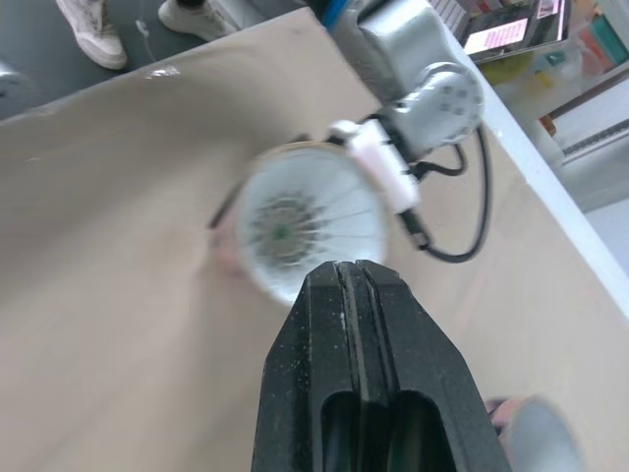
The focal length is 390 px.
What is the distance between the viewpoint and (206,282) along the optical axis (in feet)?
0.888

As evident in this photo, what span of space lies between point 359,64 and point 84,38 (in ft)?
3.475

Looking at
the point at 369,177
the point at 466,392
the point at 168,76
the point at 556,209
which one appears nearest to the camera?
the point at 466,392

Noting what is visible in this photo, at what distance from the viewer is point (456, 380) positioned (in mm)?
61

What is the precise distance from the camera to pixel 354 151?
0.215m

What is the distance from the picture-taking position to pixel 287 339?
6.9cm

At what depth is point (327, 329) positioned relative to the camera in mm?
66

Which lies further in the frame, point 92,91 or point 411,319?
point 92,91

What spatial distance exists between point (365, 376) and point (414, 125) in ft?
0.672

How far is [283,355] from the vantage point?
0.214 ft

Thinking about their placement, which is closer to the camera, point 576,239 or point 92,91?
point 92,91

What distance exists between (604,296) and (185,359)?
68.3 cm

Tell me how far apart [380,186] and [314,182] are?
3.7 centimetres

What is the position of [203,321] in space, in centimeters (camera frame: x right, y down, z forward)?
(-7.7, 5.7, 26.2)

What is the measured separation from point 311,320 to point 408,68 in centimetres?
20.9

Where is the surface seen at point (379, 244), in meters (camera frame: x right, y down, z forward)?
(0.037, 0.004, 0.224)

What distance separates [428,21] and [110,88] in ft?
0.734

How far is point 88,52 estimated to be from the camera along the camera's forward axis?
3.294 feet

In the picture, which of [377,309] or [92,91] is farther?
[92,91]

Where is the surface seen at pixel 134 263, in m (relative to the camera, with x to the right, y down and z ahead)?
(-0.119, 0.016, 0.248)

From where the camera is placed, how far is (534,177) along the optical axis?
61.0 cm

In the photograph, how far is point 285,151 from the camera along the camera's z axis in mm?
204

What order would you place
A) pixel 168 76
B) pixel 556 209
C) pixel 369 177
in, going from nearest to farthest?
pixel 369 177
pixel 168 76
pixel 556 209
